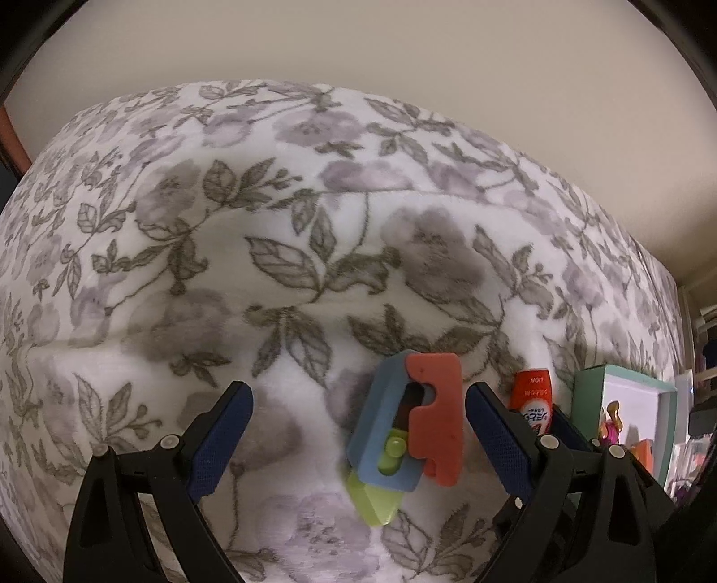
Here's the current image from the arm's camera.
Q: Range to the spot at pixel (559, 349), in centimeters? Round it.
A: approximately 16 cm
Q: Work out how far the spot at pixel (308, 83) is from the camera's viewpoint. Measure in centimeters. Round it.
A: approximately 23 cm
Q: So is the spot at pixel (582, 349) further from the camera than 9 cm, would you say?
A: yes
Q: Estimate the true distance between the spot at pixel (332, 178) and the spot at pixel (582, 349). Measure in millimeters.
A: approximately 238 mm
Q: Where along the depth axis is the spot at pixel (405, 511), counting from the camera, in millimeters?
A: approximately 120 mm
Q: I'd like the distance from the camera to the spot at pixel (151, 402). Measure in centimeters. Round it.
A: approximately 12 cm
